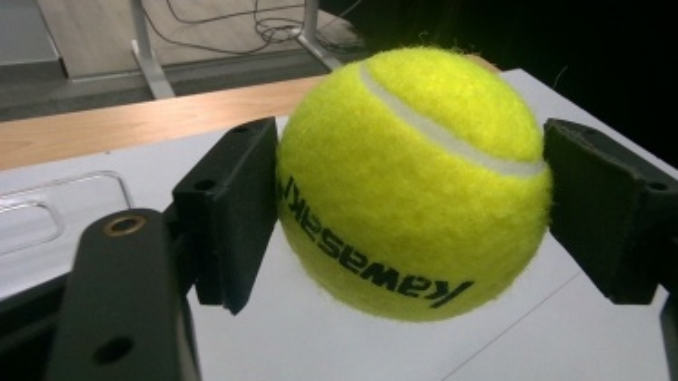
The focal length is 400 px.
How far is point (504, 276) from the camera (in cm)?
9.2
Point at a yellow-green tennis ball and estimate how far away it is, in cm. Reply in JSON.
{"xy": [414, 182], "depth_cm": 8.1}
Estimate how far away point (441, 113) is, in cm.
8.5
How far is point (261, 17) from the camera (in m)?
2.243
